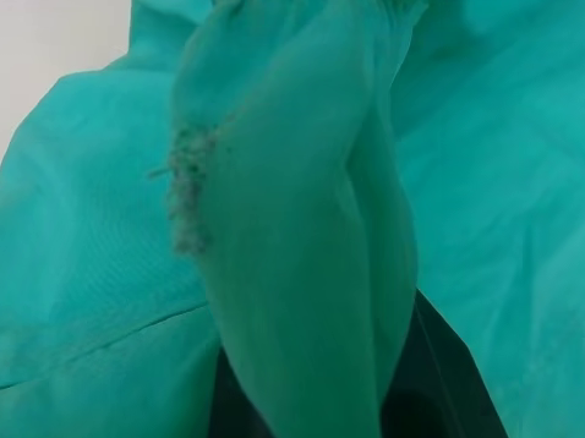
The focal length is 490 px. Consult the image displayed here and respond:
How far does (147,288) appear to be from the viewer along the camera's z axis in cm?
9.1

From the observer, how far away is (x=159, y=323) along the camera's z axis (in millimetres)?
87

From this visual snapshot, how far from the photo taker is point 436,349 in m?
0.07

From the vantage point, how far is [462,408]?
62 mm

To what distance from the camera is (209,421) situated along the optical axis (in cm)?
6.4

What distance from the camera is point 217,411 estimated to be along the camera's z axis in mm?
65

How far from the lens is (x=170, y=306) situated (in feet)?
0.29
